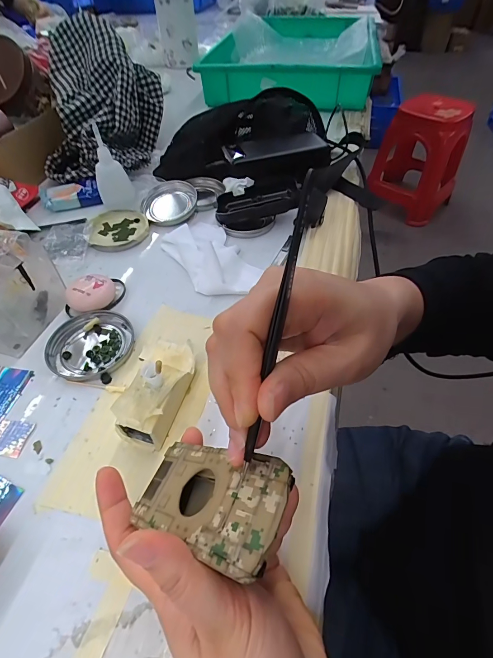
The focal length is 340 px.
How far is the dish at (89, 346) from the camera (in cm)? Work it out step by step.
Edges: (45, 346), (133, 346)
Real size ≈ 8.4 cm
Apparent size = 133 − 45 = 88 px
Depth = focal length × real size ÷ apparent size = 340 × 8.4 ÷ 88 = 32.5 cm
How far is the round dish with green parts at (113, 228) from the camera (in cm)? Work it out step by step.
Edges: (85, 231), (149, 227)
Real size ≈ 8.4 cm
Apparent size = √((149 − 85)² + (231 − 227)²) = 64 px
Depth = focal length × real size ÷ apparent size = 340 × 8.4 ÷ 64 = 44.6 cm
